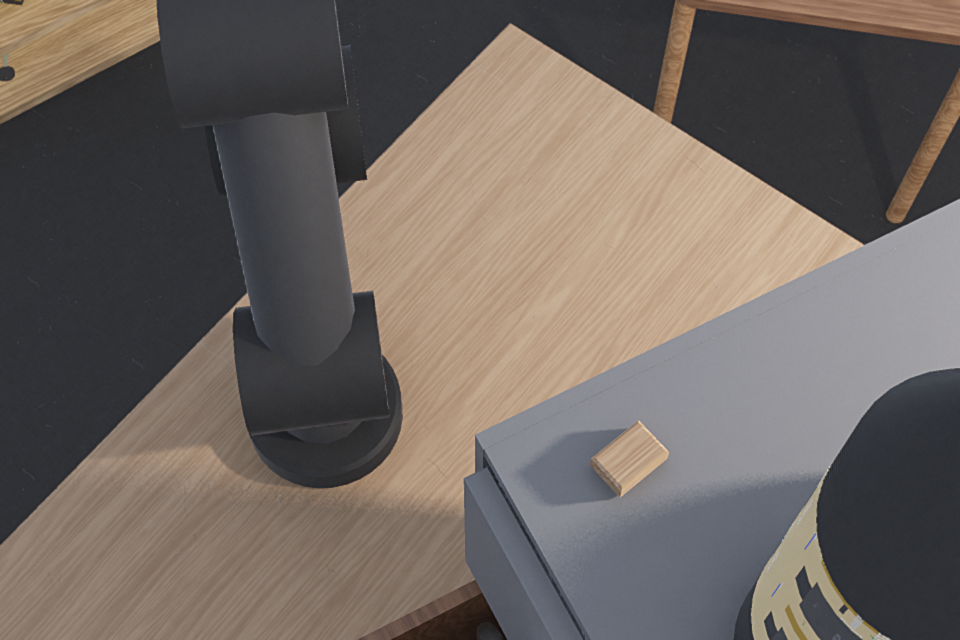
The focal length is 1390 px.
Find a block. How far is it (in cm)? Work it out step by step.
Location: (629, 458)
Opposite edges: (603, 479), (654, 437)
Span in the image = sqrt((654 - 603)^2 + (479 - 437)^2) = 66 px
Actual span ≈ 2.8 cm
Distance from the camera = focal length * actual span / span in the image = 1390 * 2.8 / 66 = 59.0 cm
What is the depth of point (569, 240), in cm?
126.2
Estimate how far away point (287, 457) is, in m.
1.130
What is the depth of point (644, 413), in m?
0.599
